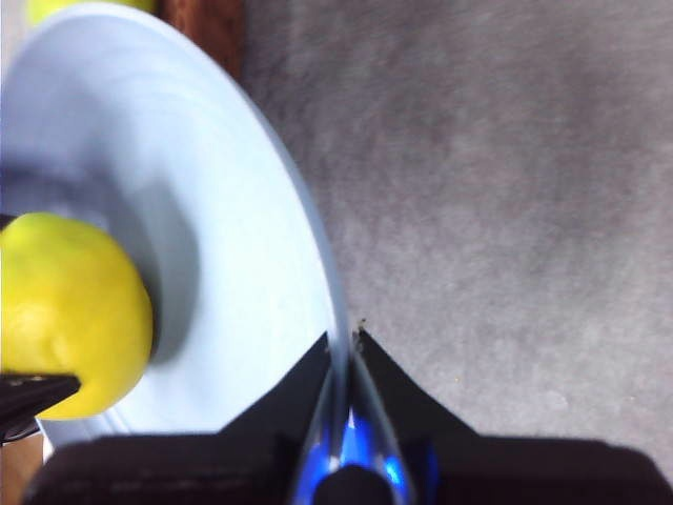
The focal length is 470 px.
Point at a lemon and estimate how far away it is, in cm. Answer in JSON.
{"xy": [76, 300], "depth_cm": 17.9}
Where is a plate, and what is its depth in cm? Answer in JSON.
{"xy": [131, 137], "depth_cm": 18.1}
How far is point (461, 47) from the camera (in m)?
0.228
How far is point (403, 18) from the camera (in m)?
0.246
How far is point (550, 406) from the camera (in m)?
0.216
